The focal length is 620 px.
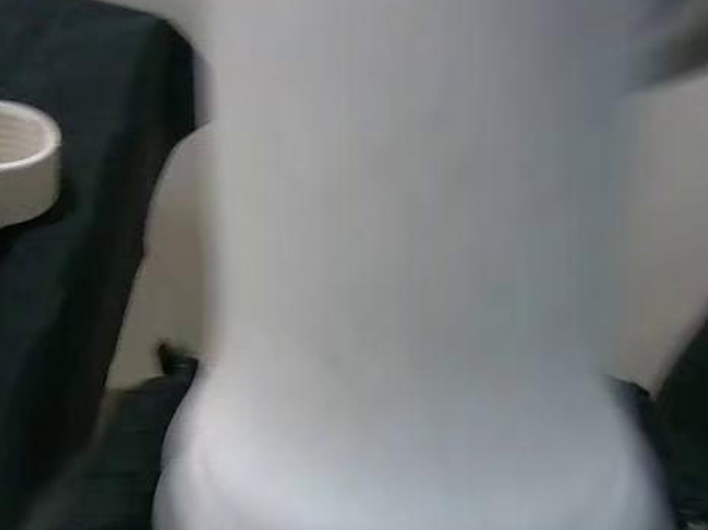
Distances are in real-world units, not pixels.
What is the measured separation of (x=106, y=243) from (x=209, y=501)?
0.254 meters

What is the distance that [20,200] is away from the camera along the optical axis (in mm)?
271

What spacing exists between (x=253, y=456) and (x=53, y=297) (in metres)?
0.232

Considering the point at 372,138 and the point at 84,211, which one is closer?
the point at 372,138

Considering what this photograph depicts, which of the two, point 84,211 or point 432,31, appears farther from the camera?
point 84,211

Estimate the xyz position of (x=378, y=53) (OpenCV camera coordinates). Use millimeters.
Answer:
(2, -14, 42)

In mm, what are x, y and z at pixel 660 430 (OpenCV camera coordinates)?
(31, 17, 63)

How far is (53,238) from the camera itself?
27.5 centimetres

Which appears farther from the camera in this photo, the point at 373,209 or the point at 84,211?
the point at 84,211

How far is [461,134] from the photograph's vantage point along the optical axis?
0.043 m

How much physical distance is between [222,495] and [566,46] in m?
0.046

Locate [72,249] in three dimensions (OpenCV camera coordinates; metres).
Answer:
(-0.128, -0.007, 0.274)

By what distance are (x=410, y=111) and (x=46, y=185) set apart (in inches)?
11.07

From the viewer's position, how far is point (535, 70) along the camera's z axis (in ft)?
0.142

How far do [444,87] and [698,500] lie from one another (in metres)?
0.052

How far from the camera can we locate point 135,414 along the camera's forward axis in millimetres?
65

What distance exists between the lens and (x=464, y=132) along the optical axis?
0.043 m

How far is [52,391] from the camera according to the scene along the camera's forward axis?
0.228m

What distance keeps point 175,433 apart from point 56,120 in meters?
0.319

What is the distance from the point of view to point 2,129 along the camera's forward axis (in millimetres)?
285

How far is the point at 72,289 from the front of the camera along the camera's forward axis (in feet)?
0.851
